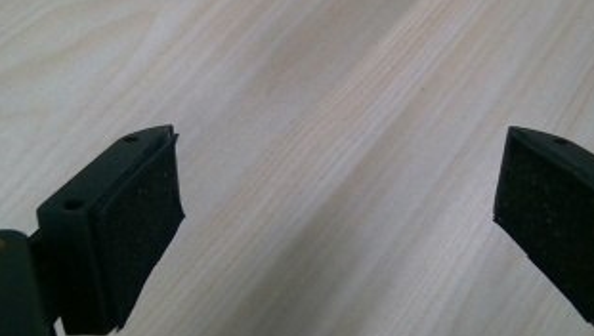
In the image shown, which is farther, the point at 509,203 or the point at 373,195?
the point at 373,195

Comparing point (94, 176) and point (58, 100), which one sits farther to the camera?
point (58, 100)

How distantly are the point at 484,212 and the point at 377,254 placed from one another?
0.05 m

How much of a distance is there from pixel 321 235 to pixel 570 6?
0.17m

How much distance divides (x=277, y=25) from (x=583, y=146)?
0.14m

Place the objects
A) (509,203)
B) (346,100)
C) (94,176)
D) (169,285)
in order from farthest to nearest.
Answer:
(346,100) → (169,285) → (509,203) → (94,176)

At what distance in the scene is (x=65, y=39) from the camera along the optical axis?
6.34 inches

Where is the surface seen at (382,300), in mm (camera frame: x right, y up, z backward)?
(30, -46, -146)

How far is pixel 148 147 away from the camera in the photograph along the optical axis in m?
0.09

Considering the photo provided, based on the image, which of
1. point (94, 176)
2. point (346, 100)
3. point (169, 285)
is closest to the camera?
point (94, 176)

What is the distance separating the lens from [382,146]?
0.16 m

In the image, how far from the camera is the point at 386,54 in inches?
6.84

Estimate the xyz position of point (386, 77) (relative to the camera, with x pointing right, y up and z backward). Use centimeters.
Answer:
(3.8, 3.8, -17.1)

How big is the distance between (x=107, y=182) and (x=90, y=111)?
0.304 ft

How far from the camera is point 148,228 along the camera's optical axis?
8.6 centimetres

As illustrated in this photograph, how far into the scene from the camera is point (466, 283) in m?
0.15

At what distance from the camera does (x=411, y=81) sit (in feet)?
0.56

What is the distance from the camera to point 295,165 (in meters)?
0.16

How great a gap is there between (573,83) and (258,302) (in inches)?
6.48

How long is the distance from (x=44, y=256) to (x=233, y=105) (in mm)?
99

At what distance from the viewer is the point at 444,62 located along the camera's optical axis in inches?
6.90

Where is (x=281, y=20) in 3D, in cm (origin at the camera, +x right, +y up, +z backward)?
(-0.6, 6.3, -17.3)
